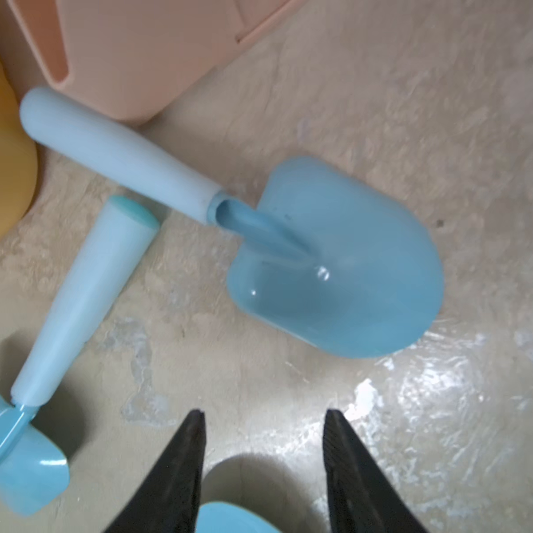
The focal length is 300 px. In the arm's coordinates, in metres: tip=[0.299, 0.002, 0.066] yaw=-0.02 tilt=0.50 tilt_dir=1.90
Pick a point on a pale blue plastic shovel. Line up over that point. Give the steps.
Pale blue plastic shovel: at (24, 463)
Going straight down, the gripper lands at: (286, 375)
Offset right in the picture ≈ -0.135 m
Offset up in the picture ≈ -0.047 m
Picture right, in the arm's axes = (cos(yaw), sin(yaw)) = (cos(-0.02), sin(-0.02)) = (1.000, -0.020)
Picture up, in the arm's axes = (-sin(yaw), cos(yaw)) = (0.020, 1.000)
Move = offset right · picture right + offset up · picture up = -0.135 · (1.000, -0.020) + (-0.047) · (0.020, 1.000) = (-0.136, -0.044) m
New position = tip + move = (0.299, 0.002) + (-0.136, -0.044) = (0.163, -0.042) m
Distance to move = √((-0.136)² + (-0.044)²) = 0.143 m
Lined up already (within 0.02 m)? 0.143 ≥ 0.02, so no
